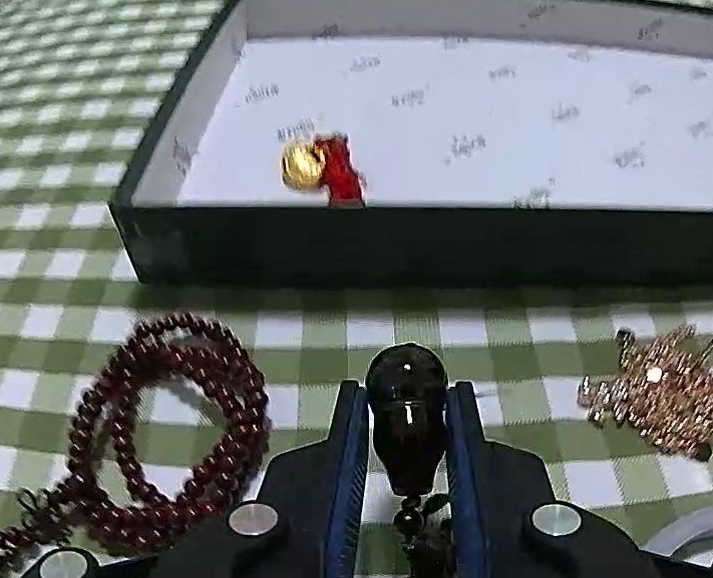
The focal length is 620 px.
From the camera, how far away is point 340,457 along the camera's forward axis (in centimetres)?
9.8

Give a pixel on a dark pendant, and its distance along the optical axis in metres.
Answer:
[404,420], 0.118 metres

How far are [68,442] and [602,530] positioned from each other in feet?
0.49

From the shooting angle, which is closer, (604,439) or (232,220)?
(604,439)

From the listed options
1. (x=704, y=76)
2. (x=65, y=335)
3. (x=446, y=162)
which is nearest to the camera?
(x=65, y=335)

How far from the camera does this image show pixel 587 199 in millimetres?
233

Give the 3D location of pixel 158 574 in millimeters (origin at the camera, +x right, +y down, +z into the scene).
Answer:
(-26, 37, 71)

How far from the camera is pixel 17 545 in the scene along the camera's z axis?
0.14 meters

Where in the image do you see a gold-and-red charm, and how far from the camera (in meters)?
(322, 169), 0.237 meters

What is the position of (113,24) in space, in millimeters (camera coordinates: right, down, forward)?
(-174, -182, 383)

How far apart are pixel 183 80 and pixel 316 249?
114 mm

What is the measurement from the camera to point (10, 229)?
0.23 m

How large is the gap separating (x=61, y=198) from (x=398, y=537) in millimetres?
197

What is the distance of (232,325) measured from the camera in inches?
7.70

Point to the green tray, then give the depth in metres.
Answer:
(538, 249), 0.188 metres

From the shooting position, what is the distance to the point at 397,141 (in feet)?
0.86

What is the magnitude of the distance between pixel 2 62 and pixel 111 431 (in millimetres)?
329

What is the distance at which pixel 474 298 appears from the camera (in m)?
0.20

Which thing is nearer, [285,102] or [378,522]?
[378,522]

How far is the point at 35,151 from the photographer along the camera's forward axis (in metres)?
0.27
